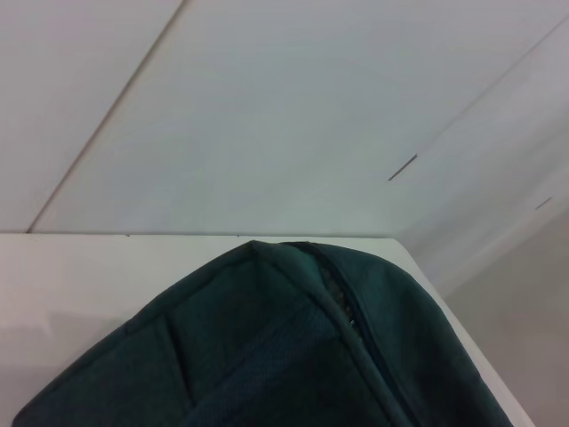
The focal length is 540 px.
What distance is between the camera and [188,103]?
34.6cm

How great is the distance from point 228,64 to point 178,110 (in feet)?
0.143

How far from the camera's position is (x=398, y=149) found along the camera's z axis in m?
0.565

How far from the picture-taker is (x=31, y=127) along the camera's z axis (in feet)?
0.977

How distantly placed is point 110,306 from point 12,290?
0.213ft

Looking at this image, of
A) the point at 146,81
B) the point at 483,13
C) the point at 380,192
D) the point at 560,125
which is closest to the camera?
the point at 146,81

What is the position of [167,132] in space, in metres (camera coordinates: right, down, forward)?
(-0.073, -0.056, 0.357)

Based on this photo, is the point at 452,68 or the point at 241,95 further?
the point at 452,68

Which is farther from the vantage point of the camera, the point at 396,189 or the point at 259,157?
the point at 396,189

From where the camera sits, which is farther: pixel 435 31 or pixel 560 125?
pixel 560 125

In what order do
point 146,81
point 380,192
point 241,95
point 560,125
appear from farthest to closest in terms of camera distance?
1. point 560,125
2. point 380,192
3. point 241,95
4. point 146,81

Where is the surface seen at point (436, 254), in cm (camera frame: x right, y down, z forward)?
(31.8, 7.7, 109.2)

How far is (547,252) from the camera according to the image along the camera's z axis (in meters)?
1.549

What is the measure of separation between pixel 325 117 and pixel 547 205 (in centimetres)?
102.9

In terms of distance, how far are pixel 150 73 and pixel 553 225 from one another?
1495mm

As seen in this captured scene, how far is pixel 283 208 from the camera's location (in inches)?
21.35

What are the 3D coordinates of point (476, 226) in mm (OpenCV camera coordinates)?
(386, 20, 1062)

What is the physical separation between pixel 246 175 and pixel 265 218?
0.305ft

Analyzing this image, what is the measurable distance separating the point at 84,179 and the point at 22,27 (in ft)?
0.399

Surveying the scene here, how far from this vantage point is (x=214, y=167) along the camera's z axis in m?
0.419

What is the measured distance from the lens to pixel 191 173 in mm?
410

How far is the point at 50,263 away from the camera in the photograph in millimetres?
366

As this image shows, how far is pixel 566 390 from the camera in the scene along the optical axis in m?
1.530
